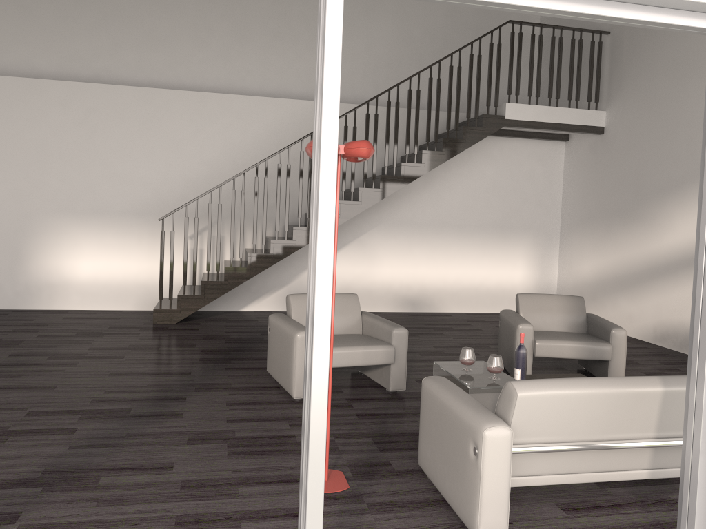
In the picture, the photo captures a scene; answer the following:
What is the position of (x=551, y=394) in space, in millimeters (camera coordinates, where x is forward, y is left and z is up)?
(2663, -864, -670)

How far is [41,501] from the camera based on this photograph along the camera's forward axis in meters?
2.89

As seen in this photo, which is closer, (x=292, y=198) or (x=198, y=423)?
(x=198, y=423)

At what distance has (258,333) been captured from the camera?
7.04m

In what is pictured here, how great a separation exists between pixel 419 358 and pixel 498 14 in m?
6.66

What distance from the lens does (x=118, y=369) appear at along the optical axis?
5.26m

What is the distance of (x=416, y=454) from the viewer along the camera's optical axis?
365cm

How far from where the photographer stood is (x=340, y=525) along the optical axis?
109 inches

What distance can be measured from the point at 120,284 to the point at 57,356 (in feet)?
8.75

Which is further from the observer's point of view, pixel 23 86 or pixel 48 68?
pixel 48 68

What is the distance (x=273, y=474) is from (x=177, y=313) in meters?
4.49

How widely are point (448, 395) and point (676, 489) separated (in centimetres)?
143

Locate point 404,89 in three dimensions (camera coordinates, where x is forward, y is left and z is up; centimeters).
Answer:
(994, -84, 247)

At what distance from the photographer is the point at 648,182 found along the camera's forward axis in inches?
299

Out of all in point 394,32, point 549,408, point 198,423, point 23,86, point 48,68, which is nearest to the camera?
point 549,408

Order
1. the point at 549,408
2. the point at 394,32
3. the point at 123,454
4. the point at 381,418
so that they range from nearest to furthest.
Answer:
the point at 549,408 < the point at 123,454 < the point at 381,418 < the point at 394,32

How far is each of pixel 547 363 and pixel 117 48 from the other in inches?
289

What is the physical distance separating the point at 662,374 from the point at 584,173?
384 cm

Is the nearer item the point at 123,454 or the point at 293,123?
the point at 123,454

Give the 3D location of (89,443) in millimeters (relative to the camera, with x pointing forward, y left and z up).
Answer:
(3603, 1551, -1199)

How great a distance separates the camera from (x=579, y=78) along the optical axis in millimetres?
8402

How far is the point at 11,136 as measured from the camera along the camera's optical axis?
7.85m

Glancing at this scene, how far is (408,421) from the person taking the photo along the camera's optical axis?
424 centimetres
